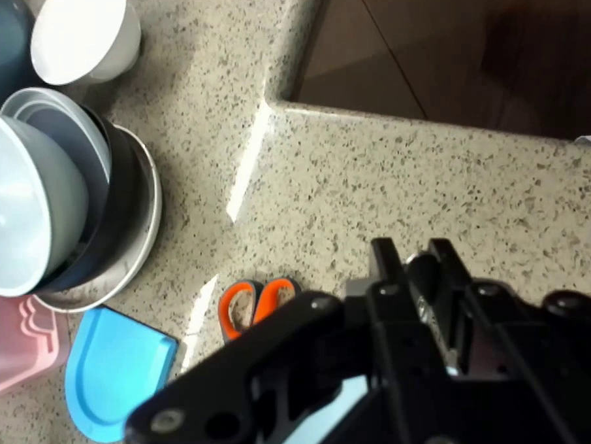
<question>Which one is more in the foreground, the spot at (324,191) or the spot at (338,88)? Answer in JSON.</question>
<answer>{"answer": "spot at (324,191)"}</answer>
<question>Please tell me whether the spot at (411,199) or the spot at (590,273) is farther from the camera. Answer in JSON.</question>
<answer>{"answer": "spot at (411,199)"}</answer>
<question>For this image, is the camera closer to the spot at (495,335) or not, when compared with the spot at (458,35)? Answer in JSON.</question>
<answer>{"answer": true}</answer>
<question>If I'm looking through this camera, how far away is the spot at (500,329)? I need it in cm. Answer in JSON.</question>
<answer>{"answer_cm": 10.1}</answer>
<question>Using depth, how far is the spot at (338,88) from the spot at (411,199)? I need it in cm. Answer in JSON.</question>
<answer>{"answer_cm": 25.1}</answer>
